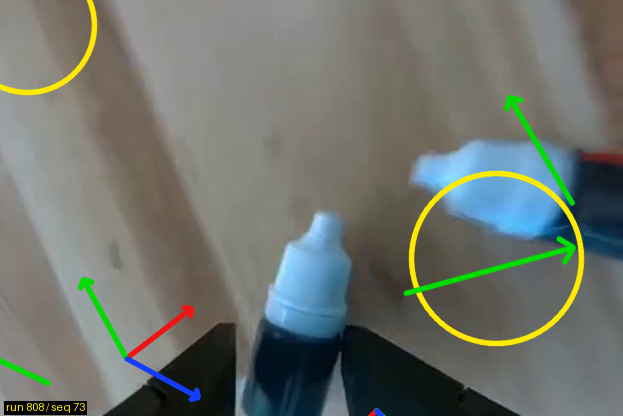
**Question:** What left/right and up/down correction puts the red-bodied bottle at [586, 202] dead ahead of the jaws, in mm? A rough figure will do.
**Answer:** 51 to the right / 36 up

